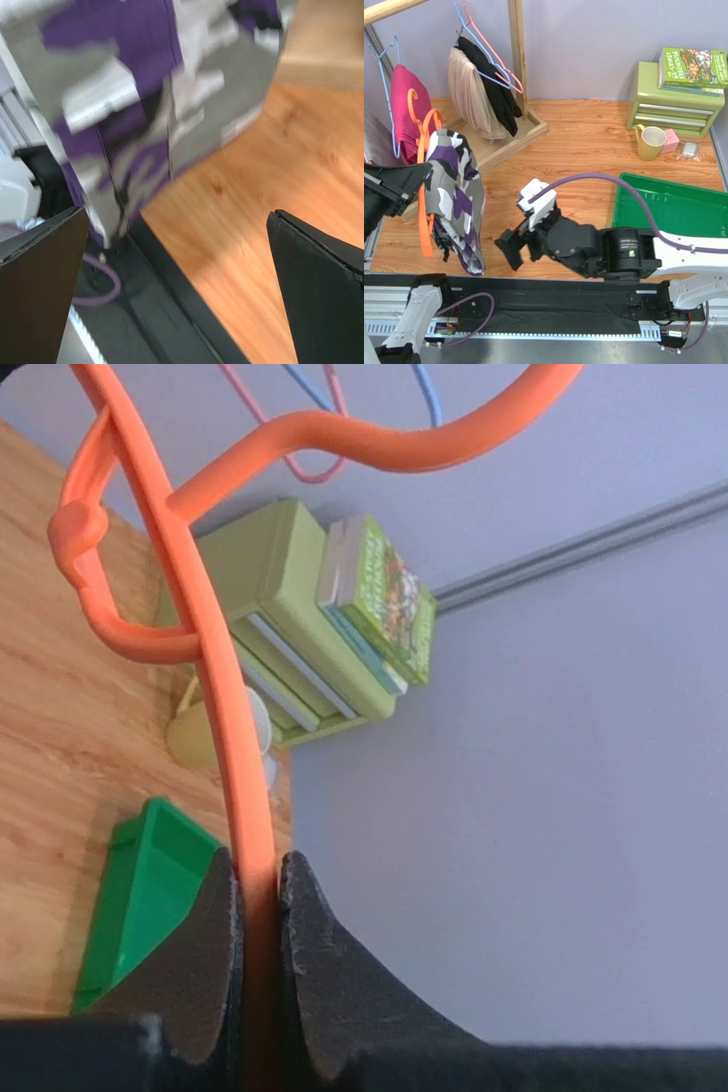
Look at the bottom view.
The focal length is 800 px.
**Can you tell how far the point at <118, 926> is from the camera (inches)? Round it.**
27

**Can you tell how far the point at <475, 685> is from the camera (inches)? Round it.**
44

**Can you tell how far the point at <331, 763> is from the camera (inches)? Round it.**
46

